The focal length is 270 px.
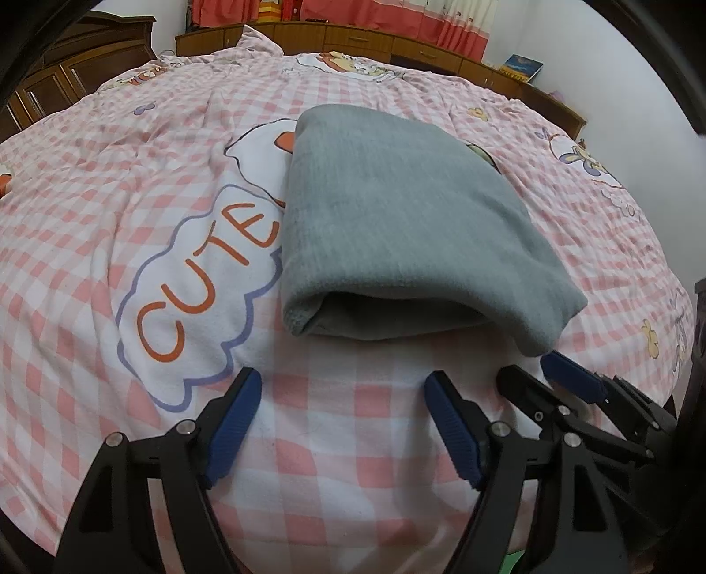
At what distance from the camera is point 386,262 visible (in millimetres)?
95

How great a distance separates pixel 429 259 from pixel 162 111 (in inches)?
17.81

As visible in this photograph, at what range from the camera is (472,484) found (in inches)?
2.38

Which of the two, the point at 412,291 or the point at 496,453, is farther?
the point at 412,291

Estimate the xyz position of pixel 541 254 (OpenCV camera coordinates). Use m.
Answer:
(0.116, -0.028, 0.125)

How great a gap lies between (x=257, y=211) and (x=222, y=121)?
0.807ft

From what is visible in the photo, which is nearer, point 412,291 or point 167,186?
point 412,291

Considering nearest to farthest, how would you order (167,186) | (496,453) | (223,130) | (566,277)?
(496,453), (566,277), (167,186), (223,130)

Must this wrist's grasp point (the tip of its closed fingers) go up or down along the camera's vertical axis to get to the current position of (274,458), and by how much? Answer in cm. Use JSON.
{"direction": "down", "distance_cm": 2.8}

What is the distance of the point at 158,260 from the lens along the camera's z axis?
0.399 ft

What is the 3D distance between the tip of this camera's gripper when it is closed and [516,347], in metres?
0.11

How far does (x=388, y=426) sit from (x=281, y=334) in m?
0.06

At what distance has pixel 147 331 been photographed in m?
0.10

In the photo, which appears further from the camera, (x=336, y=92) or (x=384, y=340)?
(x=336, y=92)

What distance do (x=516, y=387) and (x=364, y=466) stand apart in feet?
0.28

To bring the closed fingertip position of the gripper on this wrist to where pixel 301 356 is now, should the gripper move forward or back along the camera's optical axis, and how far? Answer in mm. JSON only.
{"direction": "back", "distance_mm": 20}

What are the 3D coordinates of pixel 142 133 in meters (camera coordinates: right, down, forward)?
(-0.289, -0.246, 0.255)

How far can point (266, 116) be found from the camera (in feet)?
0.98

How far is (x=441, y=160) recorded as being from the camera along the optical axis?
16.3cm

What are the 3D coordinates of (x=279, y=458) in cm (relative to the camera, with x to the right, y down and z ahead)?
(-2.5, 6.3, 9.5)

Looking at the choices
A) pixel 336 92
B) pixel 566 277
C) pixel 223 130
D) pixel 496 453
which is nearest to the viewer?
pixel 496 453

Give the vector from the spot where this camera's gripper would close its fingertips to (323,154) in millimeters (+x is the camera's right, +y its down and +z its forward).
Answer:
(-10, -120, 9)

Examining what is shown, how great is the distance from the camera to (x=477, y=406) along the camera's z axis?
83 mm

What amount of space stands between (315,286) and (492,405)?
11.0cm

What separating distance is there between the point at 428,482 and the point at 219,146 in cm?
30.7

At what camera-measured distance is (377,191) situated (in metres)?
0.13

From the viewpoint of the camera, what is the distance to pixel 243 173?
0.18 meters
